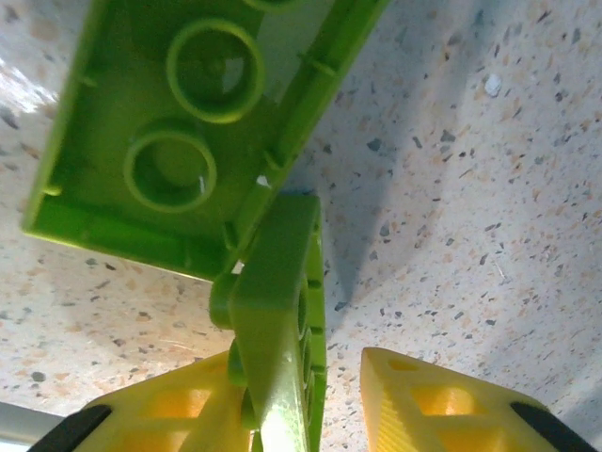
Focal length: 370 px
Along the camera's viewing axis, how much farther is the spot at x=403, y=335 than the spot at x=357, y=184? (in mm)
36 millimeters
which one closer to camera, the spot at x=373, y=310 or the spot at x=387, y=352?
the spot at x=387, y=352
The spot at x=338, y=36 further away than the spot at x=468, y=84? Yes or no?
no
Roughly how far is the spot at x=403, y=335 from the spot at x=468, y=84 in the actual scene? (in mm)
76 millimeters
